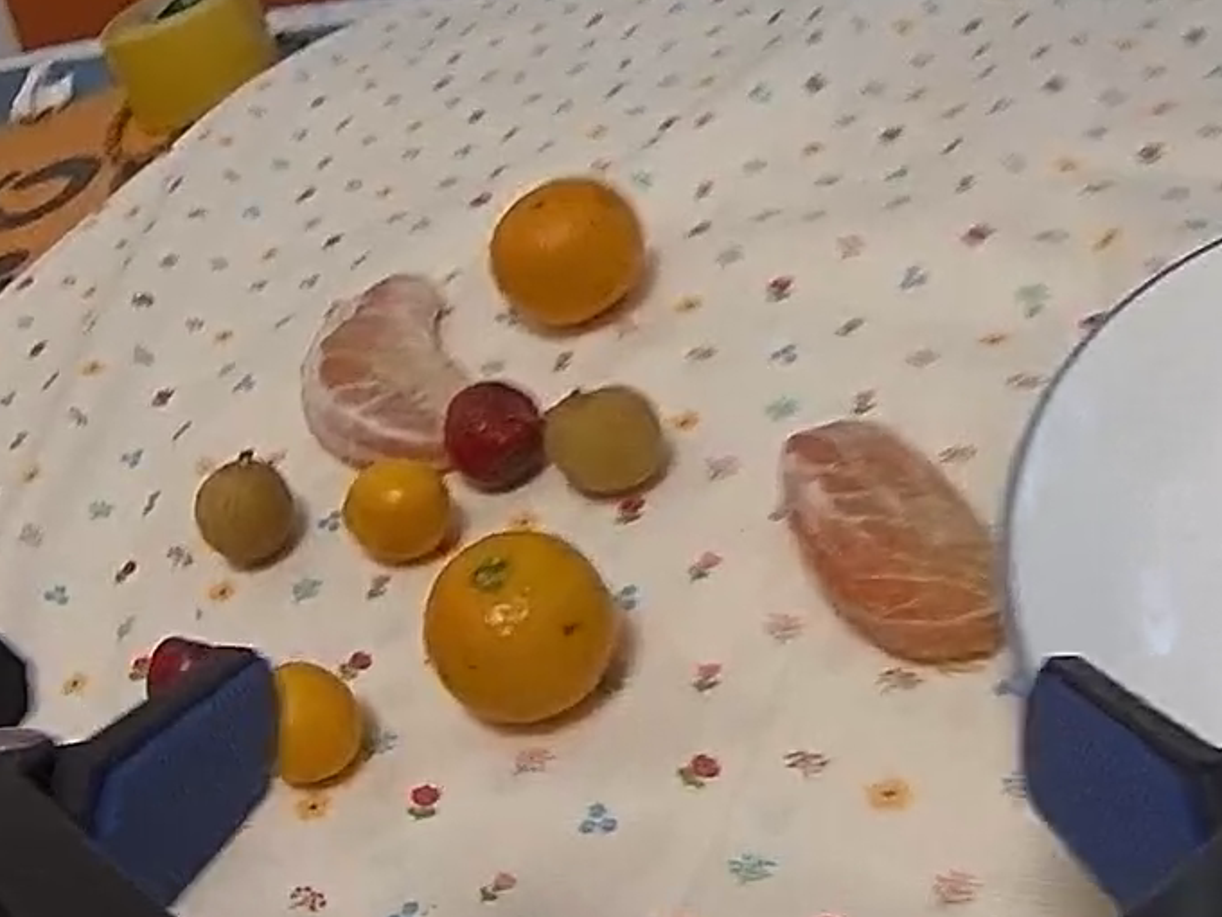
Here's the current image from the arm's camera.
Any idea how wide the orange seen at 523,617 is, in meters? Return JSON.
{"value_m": 0.038}

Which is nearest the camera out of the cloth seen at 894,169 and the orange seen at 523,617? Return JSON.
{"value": "orange"}

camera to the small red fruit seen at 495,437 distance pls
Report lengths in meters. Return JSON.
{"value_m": 0.324}

